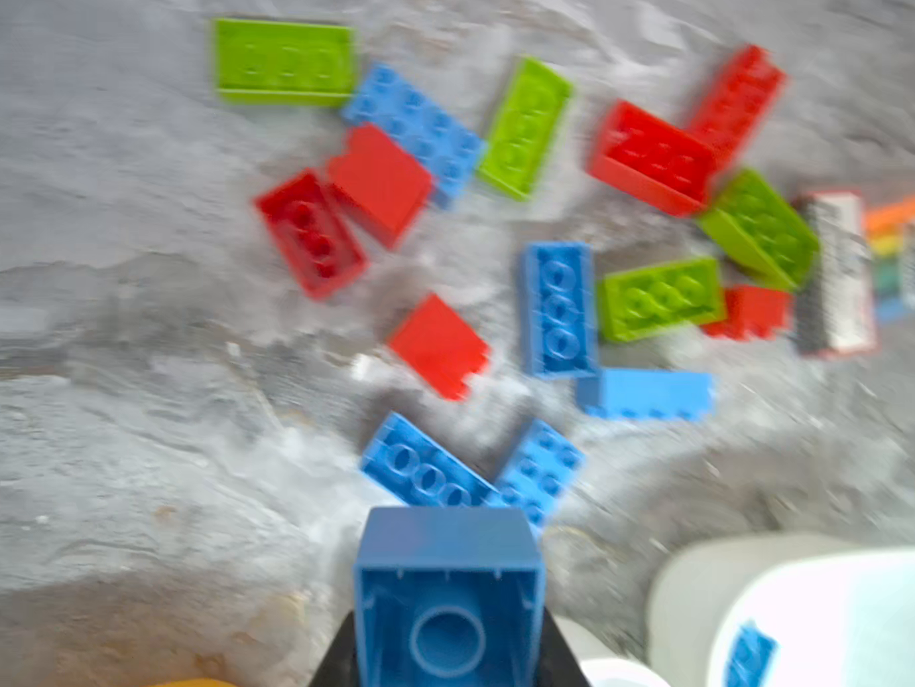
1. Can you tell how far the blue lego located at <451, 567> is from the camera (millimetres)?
Seen from the camera, the blue lego located at <451, 567> lies at a depth of 74 mm.
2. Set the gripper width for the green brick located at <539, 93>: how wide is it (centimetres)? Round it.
The green brick located at <539, 93> measures 3 cm across.
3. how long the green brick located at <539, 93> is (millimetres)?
The span of the green brick located at <539, 93> along its longest direction is 67 mm.
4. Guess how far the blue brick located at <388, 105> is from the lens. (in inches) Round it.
From where the picture was taken, the blue brick located at <388, 105> is about 8 in away.
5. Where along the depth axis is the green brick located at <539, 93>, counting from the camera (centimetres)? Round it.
Seen from the camera, the green brick located at <539, 93> lies at a depth of 24 cm.
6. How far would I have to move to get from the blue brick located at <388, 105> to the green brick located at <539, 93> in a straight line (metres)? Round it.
Going straight from the blue brick located at <388, 105> to the green brick located at <539, 93> covers 0.08 m.
